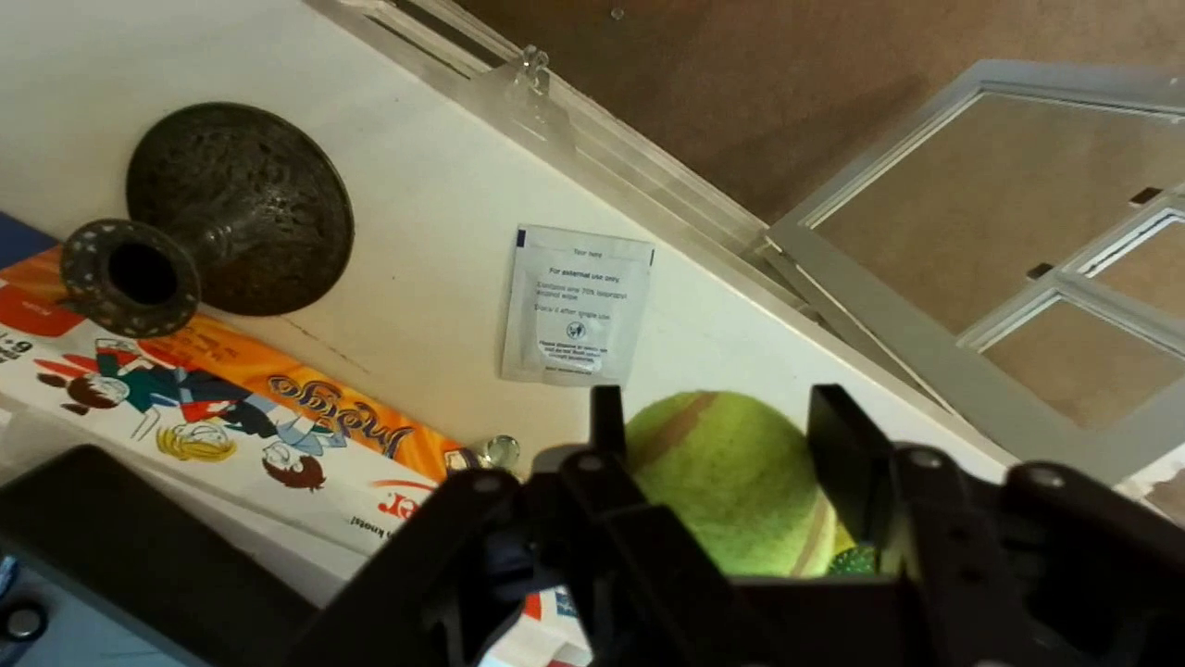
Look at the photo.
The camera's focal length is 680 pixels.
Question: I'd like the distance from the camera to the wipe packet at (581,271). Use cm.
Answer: About 31.5 cm.

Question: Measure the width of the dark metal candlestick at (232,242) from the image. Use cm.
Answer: About 10.5 cm.

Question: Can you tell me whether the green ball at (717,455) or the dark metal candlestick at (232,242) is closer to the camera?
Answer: The green ball.

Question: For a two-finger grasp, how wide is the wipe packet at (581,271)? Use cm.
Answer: About 6.3 cm.

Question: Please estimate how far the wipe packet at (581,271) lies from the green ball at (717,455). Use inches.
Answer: About 7.0 in.

